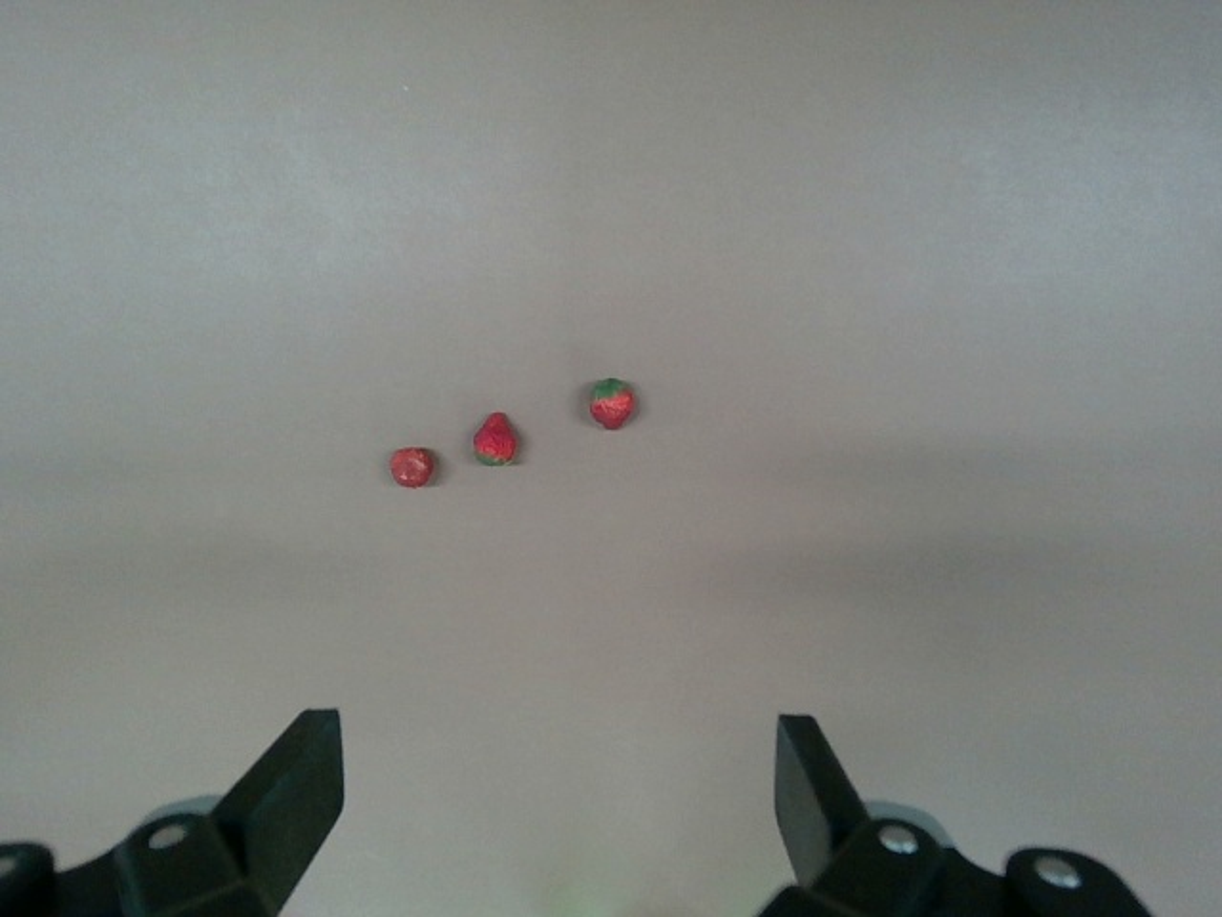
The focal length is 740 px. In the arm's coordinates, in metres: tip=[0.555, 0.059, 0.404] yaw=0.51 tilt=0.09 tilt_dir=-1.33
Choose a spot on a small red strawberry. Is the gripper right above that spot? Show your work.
Small red strawberry: at (613, 400)
Spot straight below the gripper: (608, 433)
Gap right in the image ≈ 0.005 m
Gap up in the image ≈ 0.028 m
Image right, in the arm's axes = (cos(yaw), sin(yaw)) = (cos(0.51), sin(0.51)) = (0.873, 0.488)
Image up, in the arm's axes = (-sin(yaw), cos(yaw)) = (-0.488, 0.873)
Move = gap right × image right + gap up × image up = 0.005 × (0.873, 0.488) + 0.028 × (-0.488, 0.873) = (-0.009, 0.027) m
Goal = tip + move = (0.555, 0.059) + (-0.009, 0.027) = (0.546, 0.086) m
Distance to move = √((-0.009)² + 0.027²) = 0.028 m
Lined up (within 0.02 m)? 0.028 ≥ 0.02, so no
